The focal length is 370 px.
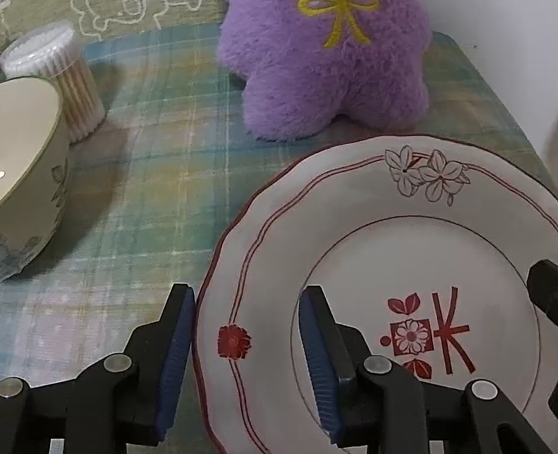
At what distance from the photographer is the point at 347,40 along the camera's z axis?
16.8 centimetres

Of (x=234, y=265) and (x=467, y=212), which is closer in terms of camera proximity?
(x=234, y=265)

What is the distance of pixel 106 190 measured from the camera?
195 mm

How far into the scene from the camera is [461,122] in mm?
217

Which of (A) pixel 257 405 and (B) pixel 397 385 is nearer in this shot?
(B) pixel 397 385

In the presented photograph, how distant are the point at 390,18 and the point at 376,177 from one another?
3.55 inches

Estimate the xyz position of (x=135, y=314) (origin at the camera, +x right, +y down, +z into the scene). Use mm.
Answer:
(-63, 40, 153)

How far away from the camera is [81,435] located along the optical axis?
0.174 feet

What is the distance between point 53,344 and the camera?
14.2 cm

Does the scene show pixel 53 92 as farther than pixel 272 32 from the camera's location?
No

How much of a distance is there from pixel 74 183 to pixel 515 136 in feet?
0.962

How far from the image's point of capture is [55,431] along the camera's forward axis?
0.199ft

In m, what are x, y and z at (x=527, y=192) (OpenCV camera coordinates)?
(0.118, -0.013, 0.144)

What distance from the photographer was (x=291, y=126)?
0.197 m

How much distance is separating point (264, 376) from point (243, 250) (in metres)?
0.046

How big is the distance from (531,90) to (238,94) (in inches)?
15.45

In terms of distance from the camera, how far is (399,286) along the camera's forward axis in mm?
149
